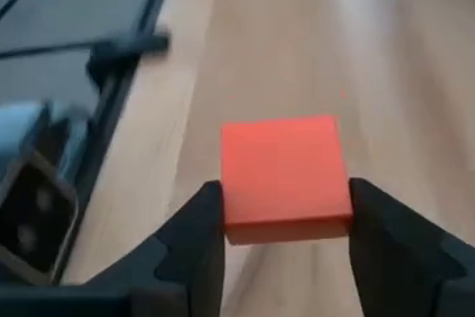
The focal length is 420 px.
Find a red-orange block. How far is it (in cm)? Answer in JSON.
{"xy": [283, 170], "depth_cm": 10.0}
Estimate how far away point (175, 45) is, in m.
0.295
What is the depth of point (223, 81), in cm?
25.6
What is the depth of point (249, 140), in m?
0.106
